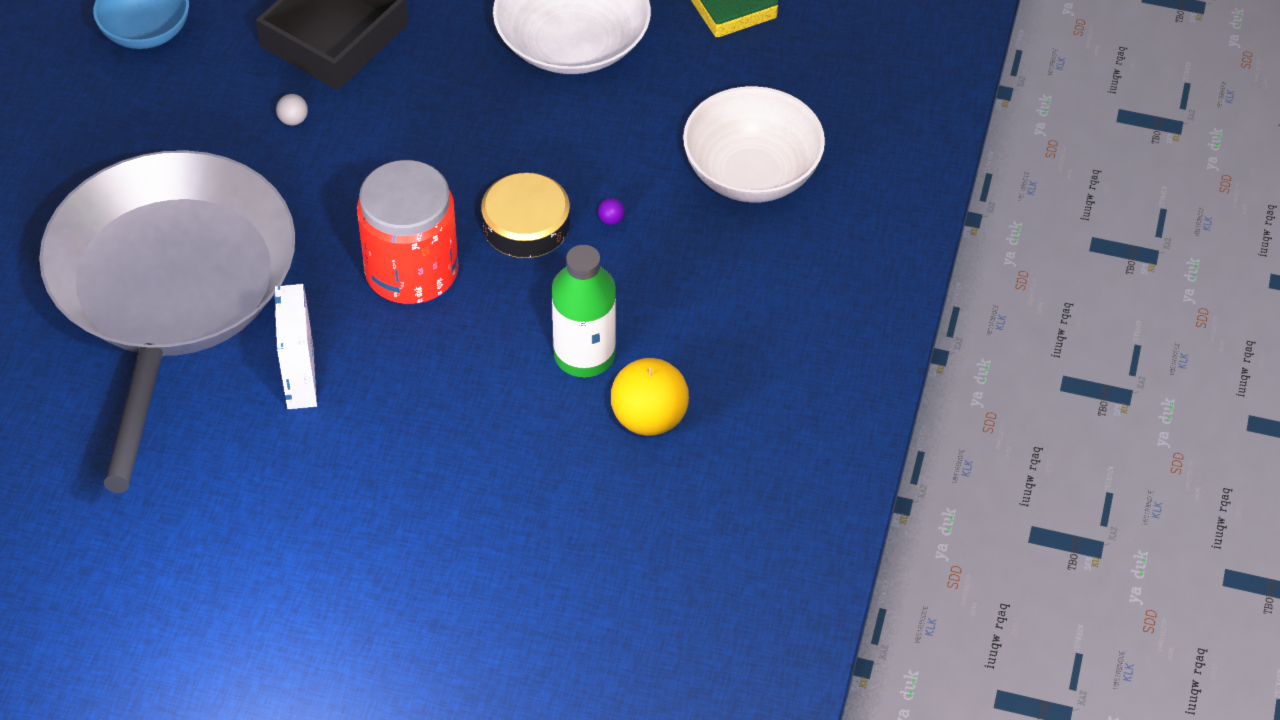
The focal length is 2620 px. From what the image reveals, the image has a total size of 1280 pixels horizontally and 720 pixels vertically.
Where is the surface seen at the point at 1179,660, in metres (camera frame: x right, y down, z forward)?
(0.655, 0.365, 3.183)

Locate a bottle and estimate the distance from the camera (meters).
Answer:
[583, 314], 2.369 meters

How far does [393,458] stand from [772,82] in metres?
0.59

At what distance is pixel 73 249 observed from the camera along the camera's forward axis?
2514 millimetres

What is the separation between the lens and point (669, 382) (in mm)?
2366

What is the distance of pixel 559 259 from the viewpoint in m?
2.53

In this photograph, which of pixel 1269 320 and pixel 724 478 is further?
pixel 1269 320

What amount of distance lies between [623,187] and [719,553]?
43.5cm

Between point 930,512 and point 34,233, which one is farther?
point 930,512

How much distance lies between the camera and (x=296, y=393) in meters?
2.40

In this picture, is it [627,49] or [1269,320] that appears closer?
[627,49]

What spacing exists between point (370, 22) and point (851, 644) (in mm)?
871

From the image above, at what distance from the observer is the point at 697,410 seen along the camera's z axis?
242.4 centimetres

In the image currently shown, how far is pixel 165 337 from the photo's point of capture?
246.4 cm

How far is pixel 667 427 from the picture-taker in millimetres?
2376

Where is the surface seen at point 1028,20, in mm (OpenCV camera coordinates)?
(566, -495, 3823)

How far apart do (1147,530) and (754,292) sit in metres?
0.99

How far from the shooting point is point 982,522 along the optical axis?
330.0 centimetres
